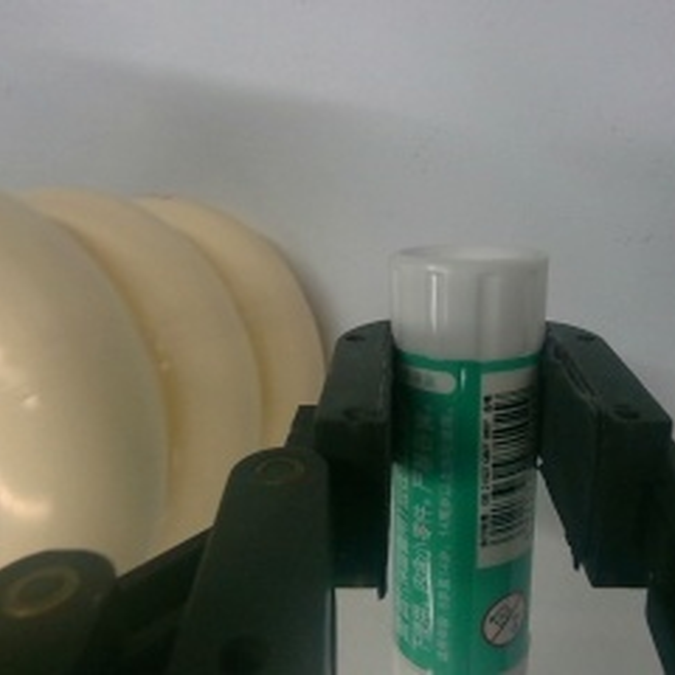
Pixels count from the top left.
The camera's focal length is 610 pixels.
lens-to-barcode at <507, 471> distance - 87 millimeters.
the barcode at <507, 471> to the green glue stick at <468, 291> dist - 26 millimeters.
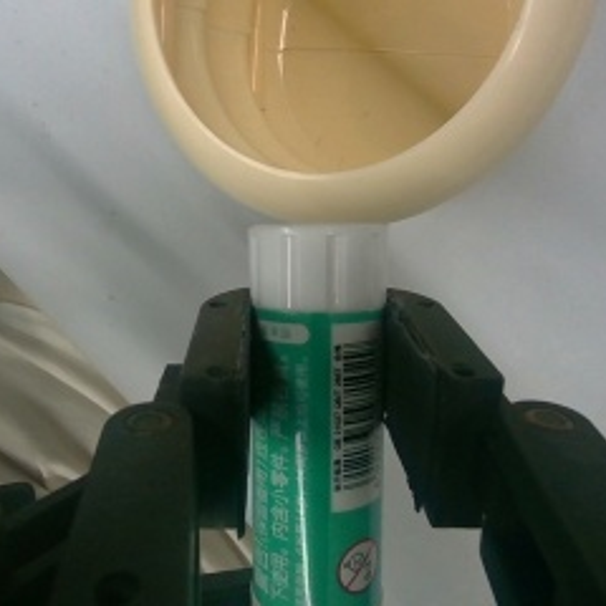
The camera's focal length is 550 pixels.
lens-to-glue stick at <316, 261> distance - 87 millimeters.
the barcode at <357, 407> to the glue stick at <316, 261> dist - 25 millimeters.
